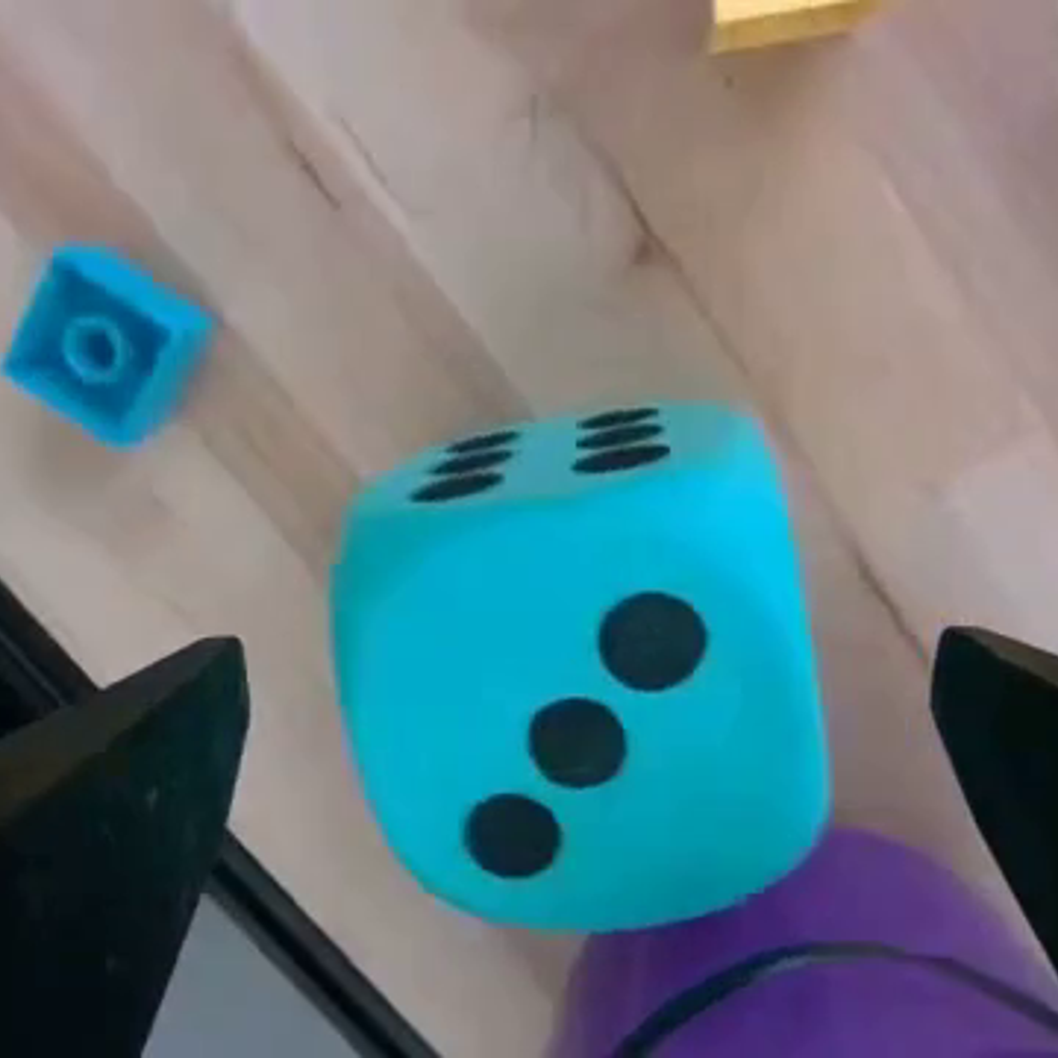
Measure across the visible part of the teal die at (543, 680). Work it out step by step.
True size ≈ 7.6 cm
Edge pixels: (343, 710), (809, 641)
Size in the image = √((809 - 343)² + (710 - 641)²) = 471 px
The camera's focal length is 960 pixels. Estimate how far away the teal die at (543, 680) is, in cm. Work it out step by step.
Distance = focal length × true size / size in the image = 960 × 7.6 / 471 = 15.5 cm
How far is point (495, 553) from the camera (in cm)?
14.8
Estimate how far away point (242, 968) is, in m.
0.283
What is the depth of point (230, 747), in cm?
10.2
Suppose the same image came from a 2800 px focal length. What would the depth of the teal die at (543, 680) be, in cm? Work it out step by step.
Distance = focal length × true size / size in the image = 2800 × 7.6 / 471 = 45.2 cm
